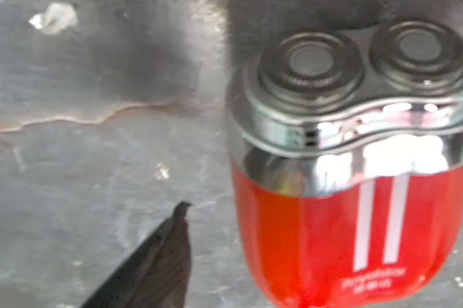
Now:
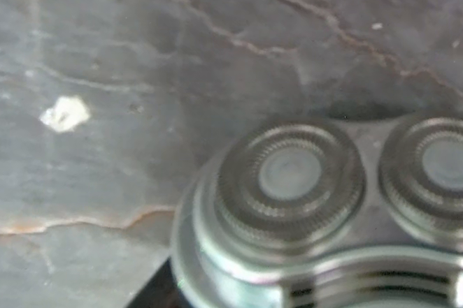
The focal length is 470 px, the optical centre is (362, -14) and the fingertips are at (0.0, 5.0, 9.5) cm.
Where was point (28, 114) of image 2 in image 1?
[19, 18]
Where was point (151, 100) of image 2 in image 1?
[136, 6]
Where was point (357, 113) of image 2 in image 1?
[308, 20]
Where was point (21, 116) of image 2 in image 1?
[12, 20]
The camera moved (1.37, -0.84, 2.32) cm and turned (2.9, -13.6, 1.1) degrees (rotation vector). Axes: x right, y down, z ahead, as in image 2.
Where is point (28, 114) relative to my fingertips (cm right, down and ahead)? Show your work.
Same point in image 1: (19, 18)
Lens distortion: small
With the camera's turn undone = (19, 18) rotated by (-2.9, 13.6, -1.1) degrees = (167, 41)
Disparity in x = 167 - 28 = 139 px
Pixels from centre = 167 - 362 = -195 px
Depth = (focal length × move right - pixels from centre × move ahead) / disparity = (470 × 1.37 - (-195) × 2.32) / 139 = (643.9 - (-452.4)) / 139 = 1096.3 / 139 = 7.9 cm
Right of the camera ≈ -5.6 cm
Down from the camera ≈ 2.0 cm
From the fingertips = (right, down, depth) - fingertips = (-5.6, 2.0, 7.9) - (0.0, 5.0, 9.5) = (-5.6, -3.0, -1.6) cm
Between the fingers? no
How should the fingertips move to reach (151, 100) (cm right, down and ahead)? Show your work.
Same point in image 1: (136, 6)
Lens distortion: small
With the camera's turn undone = (136, 6) rotated by (-2.9, 13.6, -1.1) degrees = (261, 30)
Disparity in x = 261 - 151 = 110 px
Pixels from centre = 261 - 362 = -101 px
Depth = (focal length × move right - pixels from centre × move ahead) / disparity = (470 × 1.37 - (-101) × 2.32) / 110 = (643.9 - (-234.32)) / 110 = 878.22 / 110 = 8.0 cm
Right of the camera = (x - centre x) × depth / focal length = (151 - 362) × 8.0 / 470 = -3.6 cm
Down from the camera = (y - centre y) × depth / focal length = (100 - (-14)) × 8.0 / 470 = 1.9 cm
From the fingertips = (right, down, depth) - fingertips = (-3.6, 1.9, 8.0) - (0.0, 5.0, 9.5) = (-3.6, -3.1, -1.5) cm
Between the fingers? no
